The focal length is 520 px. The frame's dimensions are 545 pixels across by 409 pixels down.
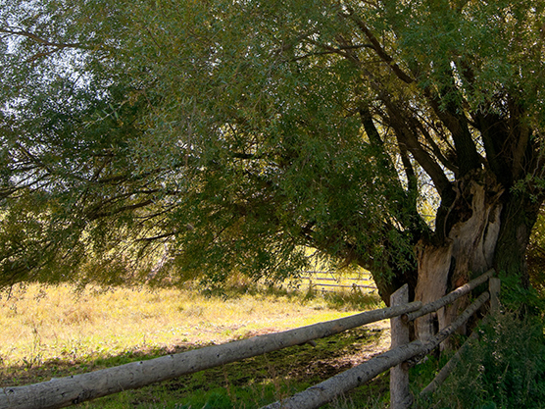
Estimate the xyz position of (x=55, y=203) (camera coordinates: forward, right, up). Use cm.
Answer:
(753, -294, 1)

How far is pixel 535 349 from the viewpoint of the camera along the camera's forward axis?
5.99m

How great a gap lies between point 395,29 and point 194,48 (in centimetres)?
262

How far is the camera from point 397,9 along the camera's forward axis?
657cm

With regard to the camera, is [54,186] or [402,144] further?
[402,144]

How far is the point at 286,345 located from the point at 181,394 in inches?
240

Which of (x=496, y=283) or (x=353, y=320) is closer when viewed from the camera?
(x=353, y=320)

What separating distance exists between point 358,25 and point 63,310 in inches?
613

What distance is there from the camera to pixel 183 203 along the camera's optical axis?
6.85 metres

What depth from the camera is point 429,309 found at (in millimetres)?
5155

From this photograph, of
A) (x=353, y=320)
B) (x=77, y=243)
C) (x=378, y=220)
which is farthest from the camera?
(x=77, y=243)

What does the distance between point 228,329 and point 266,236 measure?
949cm

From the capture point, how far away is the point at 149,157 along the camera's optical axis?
18.1 feet

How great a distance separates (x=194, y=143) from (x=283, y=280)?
2.71 m

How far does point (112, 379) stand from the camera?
240 cm

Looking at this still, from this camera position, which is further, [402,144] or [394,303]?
[402,144]

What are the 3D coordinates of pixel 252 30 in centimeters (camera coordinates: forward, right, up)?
(567, -20, 188)

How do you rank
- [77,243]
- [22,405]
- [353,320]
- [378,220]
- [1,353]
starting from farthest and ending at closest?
[1,353] → [77,243] → [378,220] → [353,320] → [22,405]

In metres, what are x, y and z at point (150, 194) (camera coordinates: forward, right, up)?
(7.94, -1.77, 0.15)

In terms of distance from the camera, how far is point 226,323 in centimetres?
1753

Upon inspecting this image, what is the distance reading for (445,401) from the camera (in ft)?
13.4

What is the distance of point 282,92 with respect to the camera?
535cm

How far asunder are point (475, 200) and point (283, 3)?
182 inches
